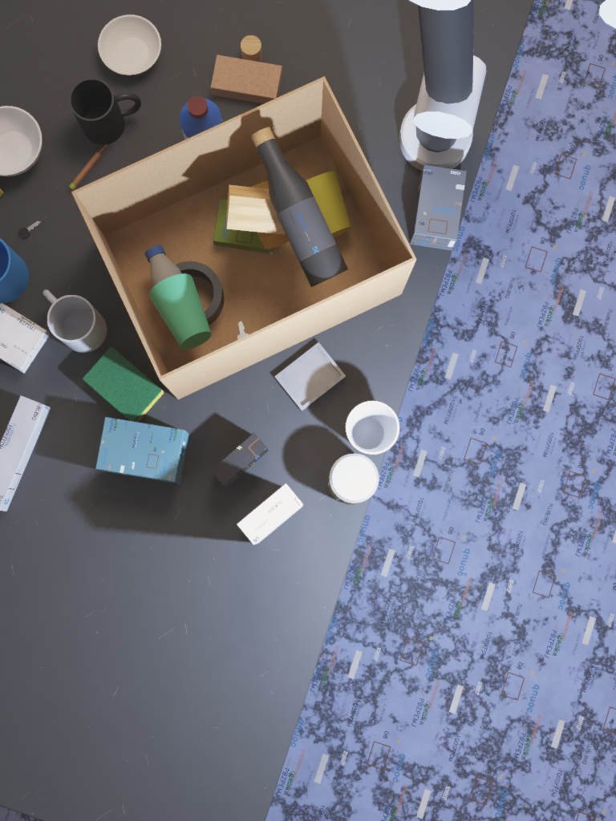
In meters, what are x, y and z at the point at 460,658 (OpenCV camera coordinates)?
(0.347, 0.565, 2.338)

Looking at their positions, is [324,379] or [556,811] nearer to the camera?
[324,379]

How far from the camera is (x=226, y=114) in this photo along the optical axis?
5.601 ft

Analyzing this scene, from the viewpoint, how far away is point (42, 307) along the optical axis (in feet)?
5.471

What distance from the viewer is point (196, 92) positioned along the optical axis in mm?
1711

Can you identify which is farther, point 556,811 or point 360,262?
point 556,811

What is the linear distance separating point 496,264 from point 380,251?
2.819 ft

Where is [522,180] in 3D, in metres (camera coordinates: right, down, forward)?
(0.515, -0.551, 2.467)

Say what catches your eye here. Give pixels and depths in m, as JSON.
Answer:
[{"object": "mug", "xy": [75, 322], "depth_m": 1.661}, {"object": "cylinder", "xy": [251, 48], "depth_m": 1.683}]

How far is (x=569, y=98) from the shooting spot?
2.492 metres

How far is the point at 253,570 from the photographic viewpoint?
162.2 centimetres

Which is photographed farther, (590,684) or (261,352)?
(590,684)

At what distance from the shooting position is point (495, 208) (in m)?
2.459

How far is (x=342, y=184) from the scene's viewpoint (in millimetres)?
1692

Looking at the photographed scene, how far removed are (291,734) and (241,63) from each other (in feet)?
3.536

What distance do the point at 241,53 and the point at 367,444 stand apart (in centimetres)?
67.9

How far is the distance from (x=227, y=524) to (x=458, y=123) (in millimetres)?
706

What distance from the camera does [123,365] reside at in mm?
1626
